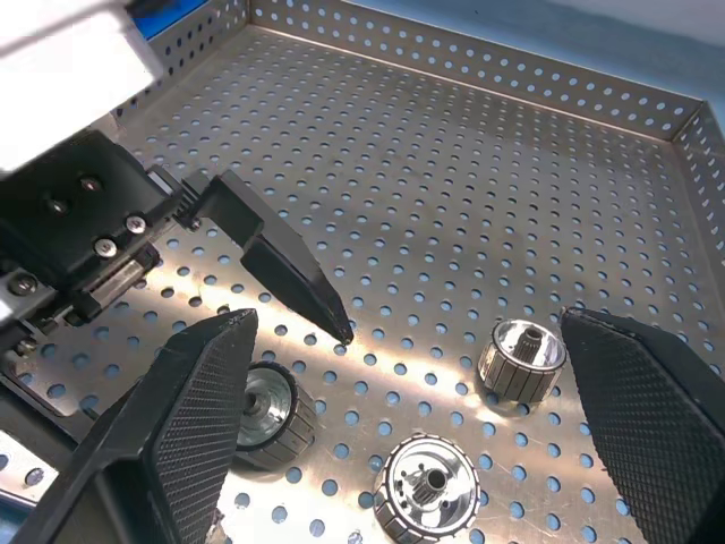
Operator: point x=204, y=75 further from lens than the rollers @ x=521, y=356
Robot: Yes
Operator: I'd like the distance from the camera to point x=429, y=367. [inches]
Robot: Around 9.7 inches
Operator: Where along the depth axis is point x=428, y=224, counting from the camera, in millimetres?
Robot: Around 315 millimetres
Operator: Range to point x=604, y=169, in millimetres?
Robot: Around 392 millimetres
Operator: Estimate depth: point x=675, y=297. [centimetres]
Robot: Around 31.0 centimetres
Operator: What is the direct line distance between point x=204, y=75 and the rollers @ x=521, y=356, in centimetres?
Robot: Around 35.9 centimetres
